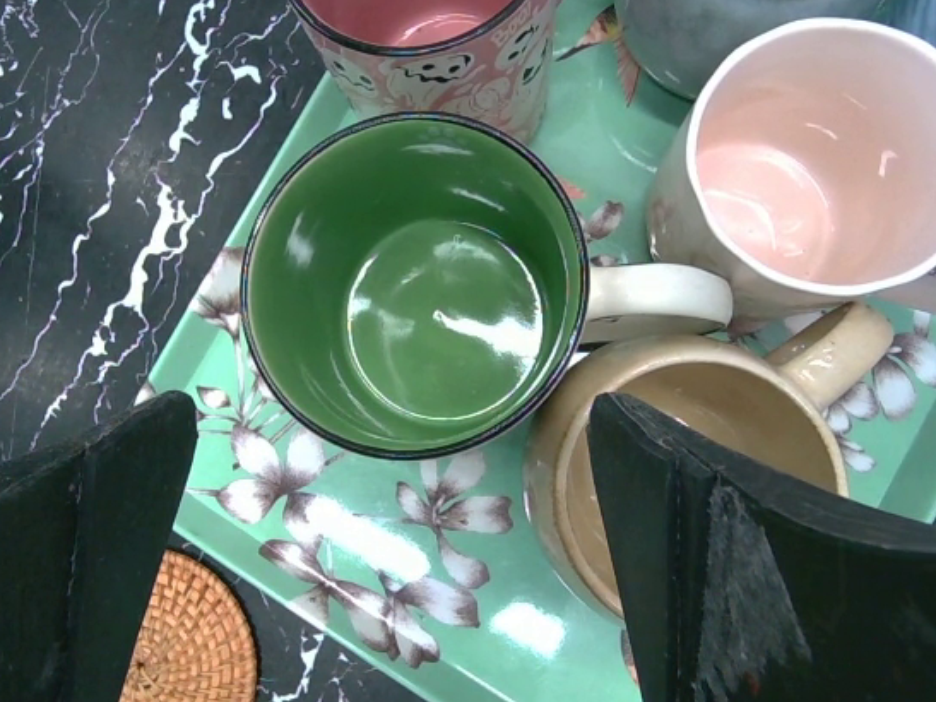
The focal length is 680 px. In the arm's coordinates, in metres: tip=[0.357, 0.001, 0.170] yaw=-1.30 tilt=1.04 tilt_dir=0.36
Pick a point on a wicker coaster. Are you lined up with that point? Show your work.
Wicker coaster: pixel (192, 677)
Going straight down, the gripper lands at: (448, 417)
Gap right in the image ≈ -0.117 m
Gap up in the image ≈ -0.115 m
Image right, in the arm's axes = (cos(yaw), sin(yaw)) = (cos(-1.30), sin(-1.30)) = (0.267, -0.964)
Image up, in the arm's axes = (-sin(yaw), cos(yaw)) = (0.964, 0.267)
Move = gap right × image right + gap up × image up = -0.117 × (0.267, -0.964) + (-0.115) × (0.964, 0.267) = (-0.142, 0.082) m
New position = tip + move = (0.357, 0.001) + (-0.142, 0.082) = (0.215, 0.083) m
Length of the move = √((-0.142)² + 0.082²) = 0.164 m
Lined up (within 0.02 m)? 0.164 ≥ 0.02, so no
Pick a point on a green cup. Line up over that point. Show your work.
Green cup: pixel (420, 295)
Going straight down, the gripper lands at: (448, 417)
Gap right in the image ≈ -0.012 m
Gap up in the image ≈ 0.052 m
Image right, in the arm's axes = (cos(yaw), sin(yaw)) = (cos(-1.30), sin(-1.30)) = (0.267, -0.964)
Image up, in the arm's axes = (-sin(yaw), cos(yaw)) = (0.964, 0.267)
Move = gap right × image right + gap up × image up = -0.012 × (0.267, -0.964) + 0.052 × (0.964, 0.267) = (0.047, 0.025) m
New position = tip + move = (0.357, 0.001) + (0.047, 0.025) = (0.404, 0.026) m
Length of the move = √(0.047² + 0.025²) = 0.053 m
Lined up already (within 0.02 m)? 0.053 ≥ 0.02, so no
